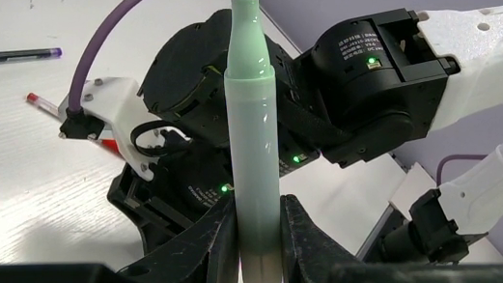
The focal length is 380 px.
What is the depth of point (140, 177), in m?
0.27
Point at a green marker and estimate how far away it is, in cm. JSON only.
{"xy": [250, 73], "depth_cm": 9.7}
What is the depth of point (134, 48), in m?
0.51
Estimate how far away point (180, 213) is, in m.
0.27
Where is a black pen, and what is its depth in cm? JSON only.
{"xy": [10, 56], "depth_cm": 39.3}
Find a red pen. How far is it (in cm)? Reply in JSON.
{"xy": [34, 99], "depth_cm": 38.1}
